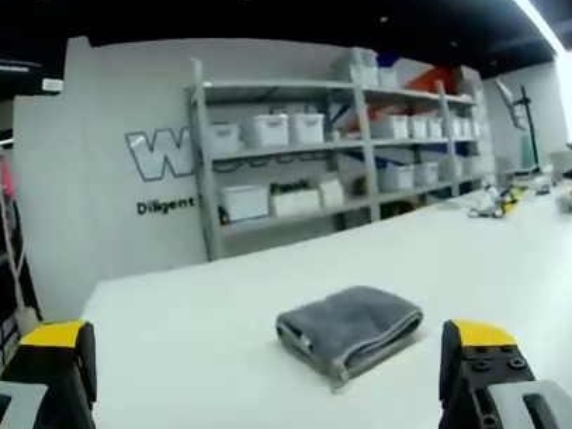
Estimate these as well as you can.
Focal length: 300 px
The spot at pixel (235, 148) is how far from the camera?
1) 127 centimetres
2) 235 centimetres
2) 235 centimetres
Looking at this photo, is the spot at pixel (328, 128) or the spot at pixel (312, 277) farther from where the picture was taken?
1) the spot at pixel (328, 128)
2) the spot at pixel (312, 277)
1) the spot at pixel (328, 128)
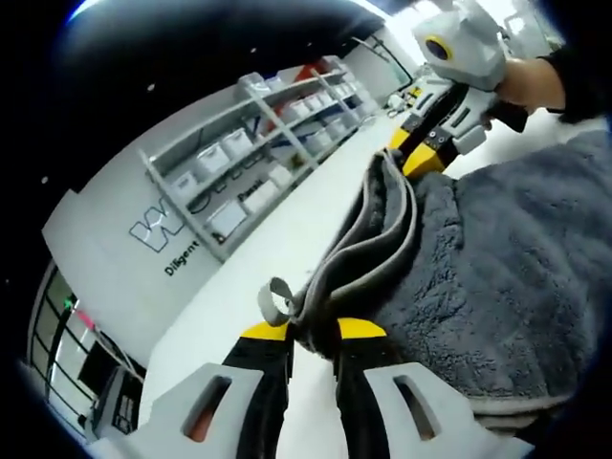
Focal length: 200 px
The spot at pixel (454, 110) is how far from the camera?
1) 14 centimetres
2) 20 centimetres
3) 30 centimetres
1) 14 centimetres
Looking at this photo, is the spot at pixel (371, 186) or the spot at pixel (277, 241) farther from where the picture was taken?
1) the spot at pixel (371, 186)
2) the spot at pixel (277, 241)
2) the spot at pixel (277, 241)
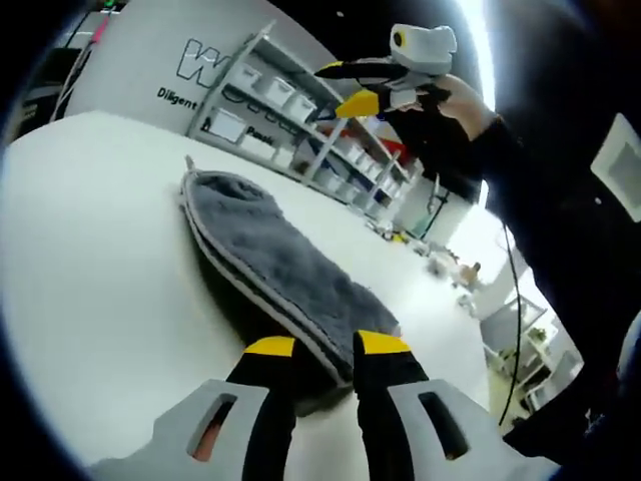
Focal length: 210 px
The spot at pixel (368, 130) is how far from the camera?
1) 155 centimetres
2) 278 centimetres
3) 898 centimetres
4) 500 centimetres
2) 278 centimetres
Looking at this photo, is the spot at pixel (187, 220) or the spot at pixel (144, 212) farther from where the picture was taken?
1) the spot at pixel (187, 220)
2) the spot at pixel (144, 212)
1) the spot at pixel (187, 220)
